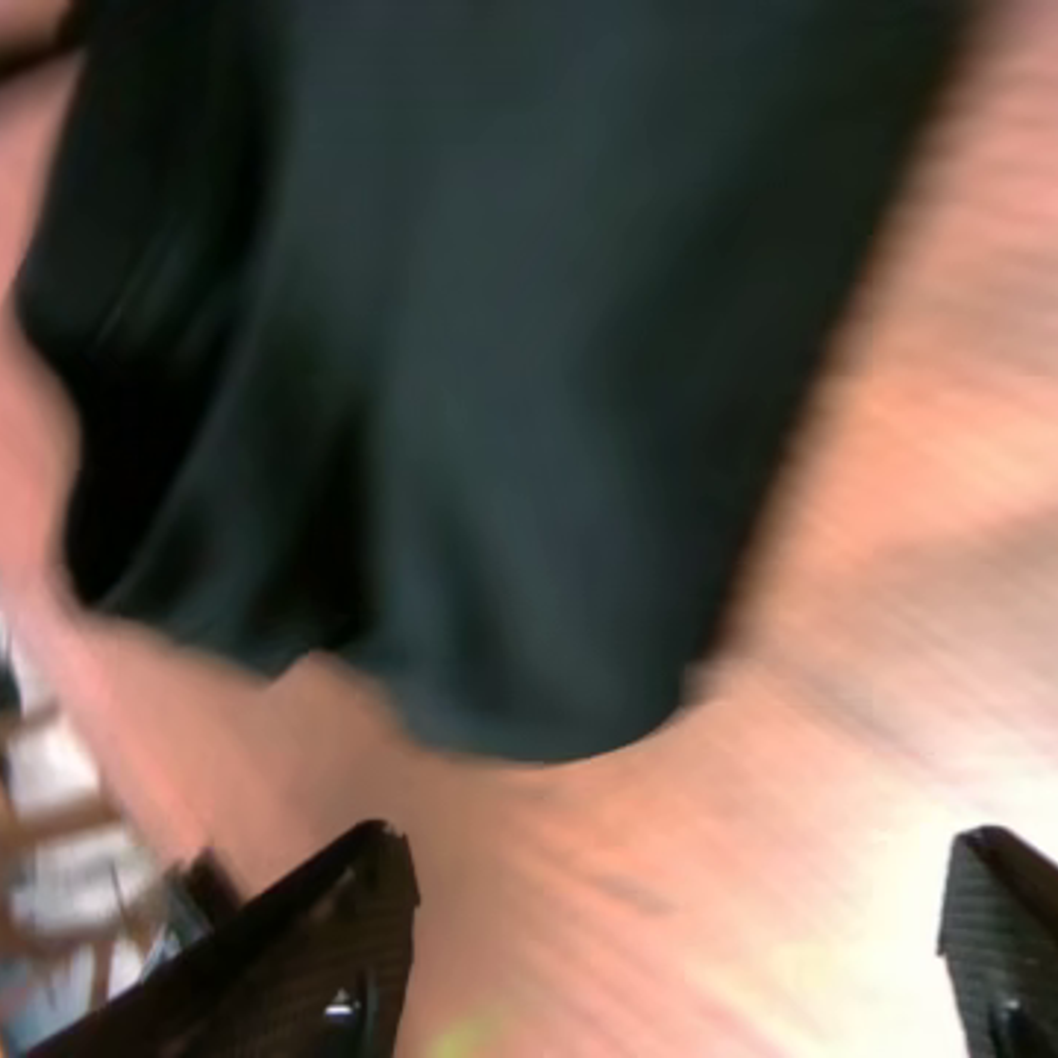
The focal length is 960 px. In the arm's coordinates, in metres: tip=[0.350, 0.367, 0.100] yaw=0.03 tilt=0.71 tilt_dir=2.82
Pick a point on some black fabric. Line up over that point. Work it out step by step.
Black fabric: at (454, 239)
Going straight down, the gripper lands at: (1040, 623)
Offset right in the picture ≈ -0.076 m
Offset up in the picture ≈ 0.067 m
Picture right, in the arm's axes = (cos(yaw), sin(yaw)) = (cos(0.03), sin(0.03)) = (1.000, 0.030)
Picture up, in the arm's axes = (-sin(yaw), cos(yaw)) = (-0.030, 1.000)
Move = offset right · picture right + offset up · picture up = -0.076 · (1.000, 0.030) + 0.067 · (-0.030, 1.000) = (-0.078, 0.065) m
Target = tip + move = (0.350, 0.367) + (-0.078, 0.065) = (0.272, 0.432) m
Distance to move = √((-0.078)² + 0.065²) = 0.102 m
Already lined up (within 0.02 m)? 0.102 ≥ 0.02, so no
